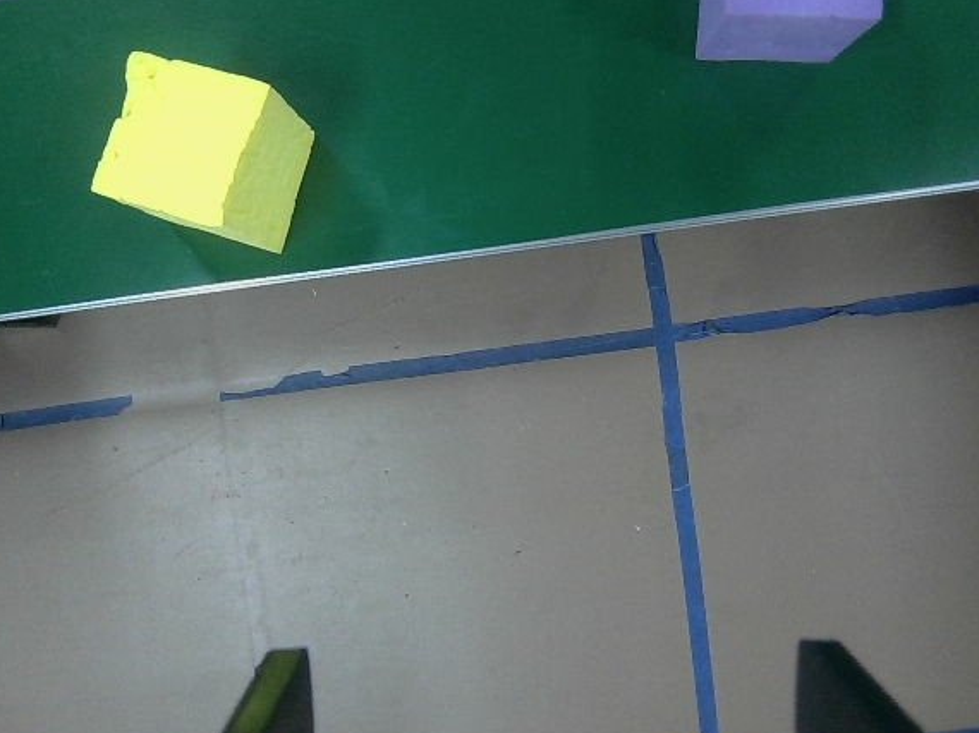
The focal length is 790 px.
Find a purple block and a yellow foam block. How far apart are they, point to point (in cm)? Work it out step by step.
Purple block: pixel (785, 12), depth ≈ 32.0 cm
Yellow foam block: pixel (208, 150), depth ≈ 30.3 cm
Gap across the image ≈ 23.4 cm
Depth gap = 32.0 − 30.3 = 1.7 cm
Straight-line distance = √(gap across the image² + depth gap²) = √(23.4² + 1.7²) = 23.5 cm
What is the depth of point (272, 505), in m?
0.453
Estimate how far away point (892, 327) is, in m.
0.429
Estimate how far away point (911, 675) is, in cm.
43.5
